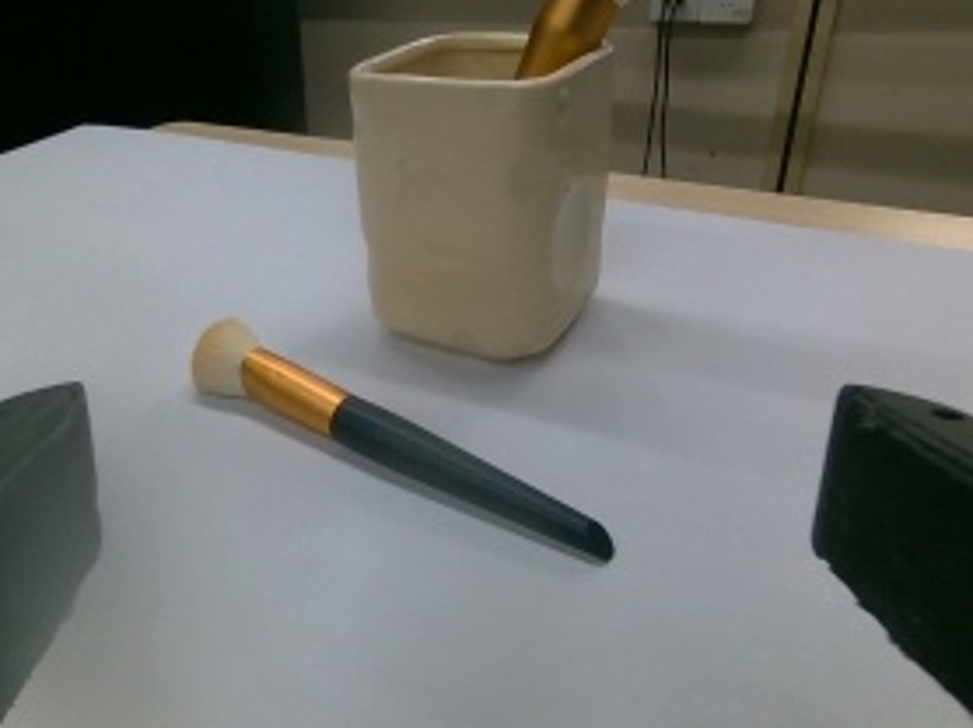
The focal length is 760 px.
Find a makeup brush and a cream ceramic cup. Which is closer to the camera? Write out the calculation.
Makeup brush: pixel (243, 369), depth ≈ 28.0 cm
Cream ceramic cup: pixel (477, 141), depth ≈ 25.1 cm
Compare the depths: 25.1 < 28.0
Closer to the camera: cream ceramic cup
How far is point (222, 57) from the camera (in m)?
1.36
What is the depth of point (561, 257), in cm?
28.0
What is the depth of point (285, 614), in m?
0.20
